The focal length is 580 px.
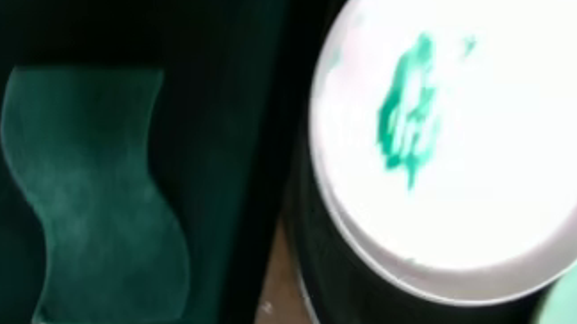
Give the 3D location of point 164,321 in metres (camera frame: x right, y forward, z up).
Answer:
(-0.060, 0.271, -0.077)

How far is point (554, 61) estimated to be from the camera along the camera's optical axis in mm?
329

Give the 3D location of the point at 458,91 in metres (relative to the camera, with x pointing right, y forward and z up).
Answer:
(0.085, 0.314, 0.035)

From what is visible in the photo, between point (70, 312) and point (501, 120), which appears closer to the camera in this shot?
point (70, 312)

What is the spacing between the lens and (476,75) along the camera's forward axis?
0.317m

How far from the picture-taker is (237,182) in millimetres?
286

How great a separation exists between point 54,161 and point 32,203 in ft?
0.081

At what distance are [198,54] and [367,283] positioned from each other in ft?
0.472

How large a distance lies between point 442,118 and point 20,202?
213 mm

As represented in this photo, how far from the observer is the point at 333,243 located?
0.971ft

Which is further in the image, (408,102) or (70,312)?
(408,102)

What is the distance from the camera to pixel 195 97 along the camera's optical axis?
280mm

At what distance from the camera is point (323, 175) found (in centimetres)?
28.3

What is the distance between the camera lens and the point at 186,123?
10.97 inches

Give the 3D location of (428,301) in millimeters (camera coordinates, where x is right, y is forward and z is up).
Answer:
(72, 314, -74)

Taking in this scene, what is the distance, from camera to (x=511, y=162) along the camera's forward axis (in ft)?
1.064

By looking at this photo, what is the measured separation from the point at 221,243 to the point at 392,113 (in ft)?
0.352

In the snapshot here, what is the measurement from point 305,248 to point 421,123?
8.7 centimetres

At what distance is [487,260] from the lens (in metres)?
0.318

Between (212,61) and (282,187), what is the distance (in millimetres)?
70
